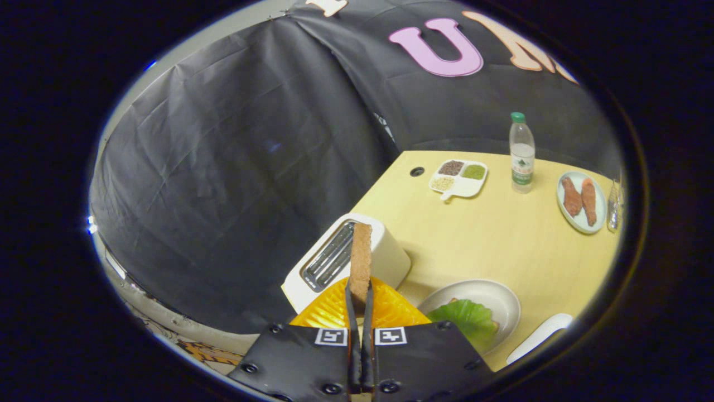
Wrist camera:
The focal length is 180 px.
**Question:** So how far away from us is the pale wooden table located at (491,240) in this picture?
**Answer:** 12.2 in.

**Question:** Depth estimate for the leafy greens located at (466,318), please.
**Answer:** 8.1 in.

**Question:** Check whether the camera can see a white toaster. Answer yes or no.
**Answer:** Yes.

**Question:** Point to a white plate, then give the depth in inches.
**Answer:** (493,298), 8.4 in

